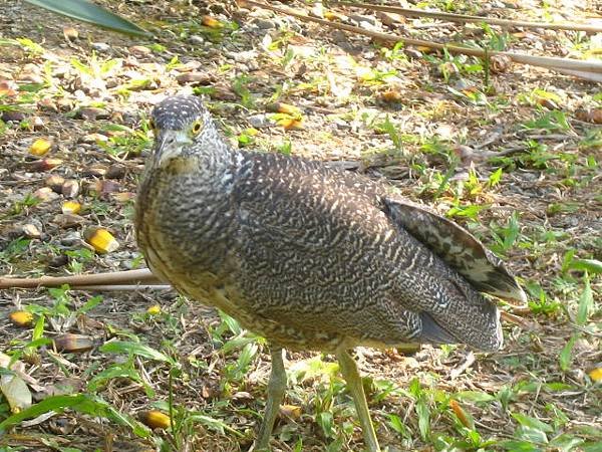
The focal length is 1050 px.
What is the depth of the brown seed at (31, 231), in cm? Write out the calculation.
Edges: (21, 227), (41, 234)
Physical size ≈ 11.7 cm
Size in the image = sqrt((41 - 21)^2 + (234 - 227)^2) = 21 px
Depth = focal length * physical size / size in the image = 1050 * 11.7 / 21 = 585.0 cm
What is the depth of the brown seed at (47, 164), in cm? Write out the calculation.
Edges: (31, 168), (62, 161)
Physical size ≈ 19.5 cm
Size in the image = sqrt((62 - 31)^2 + (168 - 161)^2) = 32 px
Depth = focal length * physical size / size in the image = 1050 * 19.5 / 32 = 639.8 cm
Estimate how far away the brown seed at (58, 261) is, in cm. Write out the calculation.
Edges: (48, 264), (68, 258)
Physical size ≈ 11.3 cm
Size in the image = sqrt((68 - 48)^2 + (264 - 258)^2) = 21 px
Depth = focal length * physical size / size in the image = 1050 * 11.3 / 21 = 565.0 cm
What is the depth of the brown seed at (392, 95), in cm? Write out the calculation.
Edges: (380, 96), (402, 96)
Physical size ≈ 15.4 cm
Size in the image = 402 - 380 = 22 px
Depth = focal length * physical size / size in the image = 1050 * 15.4 / 22 = 735.0 cm
